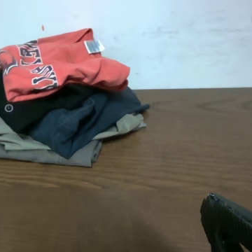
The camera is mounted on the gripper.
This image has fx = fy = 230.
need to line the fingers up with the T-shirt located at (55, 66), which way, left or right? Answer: left
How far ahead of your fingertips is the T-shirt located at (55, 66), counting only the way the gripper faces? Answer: approximately 31.4 centimeters
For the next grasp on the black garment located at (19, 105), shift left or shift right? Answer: left
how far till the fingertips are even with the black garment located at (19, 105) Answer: approximately 26.3 centimeters
